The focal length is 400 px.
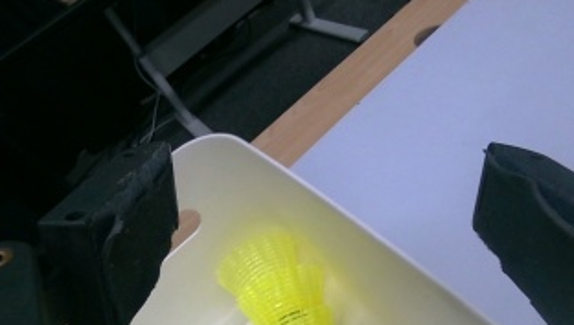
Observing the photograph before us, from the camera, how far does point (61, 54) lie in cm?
136.1

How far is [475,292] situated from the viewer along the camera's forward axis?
0.268 meters

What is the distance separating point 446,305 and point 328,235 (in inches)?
3.29

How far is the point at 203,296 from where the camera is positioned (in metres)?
0.302

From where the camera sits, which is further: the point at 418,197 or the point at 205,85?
the point at 205,85

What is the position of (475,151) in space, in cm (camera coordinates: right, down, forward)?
(16.5, -1.0, 34.5)

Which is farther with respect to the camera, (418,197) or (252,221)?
(418,197)

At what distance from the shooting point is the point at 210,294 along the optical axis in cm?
30.5

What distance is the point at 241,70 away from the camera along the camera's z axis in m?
1.943

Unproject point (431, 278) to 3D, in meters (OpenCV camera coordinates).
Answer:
(0.053, 0.042, 0.142)

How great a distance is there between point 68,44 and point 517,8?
4.493 feet

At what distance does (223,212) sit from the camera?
286mm

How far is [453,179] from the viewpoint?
335mm

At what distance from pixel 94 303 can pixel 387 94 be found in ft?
1.324

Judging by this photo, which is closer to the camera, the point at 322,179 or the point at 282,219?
the point at 282,219

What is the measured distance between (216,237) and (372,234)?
0.158 metres

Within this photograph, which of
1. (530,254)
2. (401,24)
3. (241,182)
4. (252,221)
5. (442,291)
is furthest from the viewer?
(401,24)

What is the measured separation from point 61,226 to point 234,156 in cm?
18.5

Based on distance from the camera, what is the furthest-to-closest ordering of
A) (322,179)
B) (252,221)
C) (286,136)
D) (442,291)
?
1. (286,136)
2. (322,179)
3. (252,221)
4. (442,291)

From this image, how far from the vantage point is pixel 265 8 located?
228.1 centimetres

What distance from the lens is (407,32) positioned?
0.526 meters

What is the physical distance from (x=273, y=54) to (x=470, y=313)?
1887 mm

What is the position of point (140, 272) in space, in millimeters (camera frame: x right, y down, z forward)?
(-31, 23, 84)
